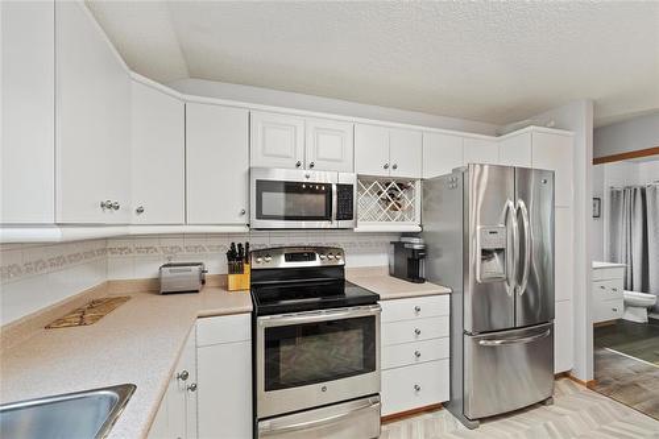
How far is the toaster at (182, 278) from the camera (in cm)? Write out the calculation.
Opposite edges: (158, 279), (205, 276)
True size ~ 30.1 cm
Size in pixels = sqrt((205 - 158)**2 + (279 - 276)**2) = 47 px
Focal length ~ 300 px
Distance from the camera = focal length * true size / size in pixels = 300 * 30.1 / 47 = 192.1 cm
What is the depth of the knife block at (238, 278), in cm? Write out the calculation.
Opposite edges: (243, 263), (243, 290)
True size ~ 18.3 cm
Size in pixels = 290 - 263 = 27 px
Distance from the camera = focal length * true size / size in pixels = 300 * 18.3 / 27 = 203.3 cm
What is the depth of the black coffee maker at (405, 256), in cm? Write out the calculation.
Opposite edges: (408, 236), (408, 281)
True size ~ 36.1 cm
Size in pixels = 281 - 236 = 45 px
Distance from the camera = focal length * true size / size in pixels = 300 * 36.1 / 45 = 240.7 cm
